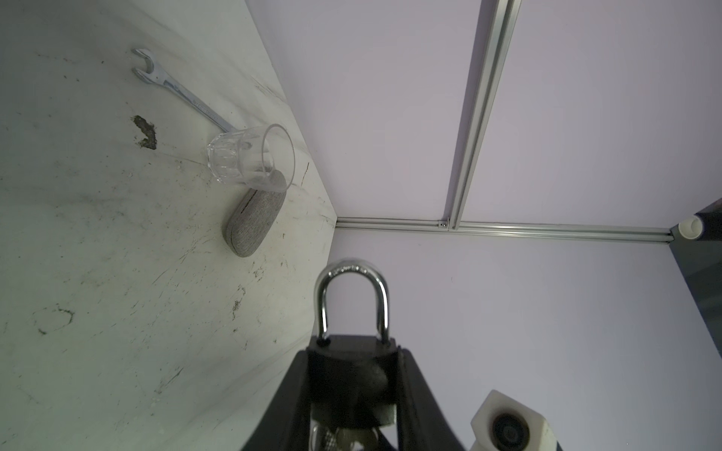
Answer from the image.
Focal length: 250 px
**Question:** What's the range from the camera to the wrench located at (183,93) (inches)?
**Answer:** ~11.6 inches.

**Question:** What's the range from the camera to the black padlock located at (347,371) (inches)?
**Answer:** ~3.5 inches.

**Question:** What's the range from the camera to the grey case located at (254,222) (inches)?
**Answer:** ~14.9 inches.

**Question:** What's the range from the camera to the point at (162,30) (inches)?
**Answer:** ~10.7 inches.

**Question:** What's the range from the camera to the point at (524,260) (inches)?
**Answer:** ~29.3 inches.

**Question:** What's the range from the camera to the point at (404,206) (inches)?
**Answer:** ~31.5 inches.

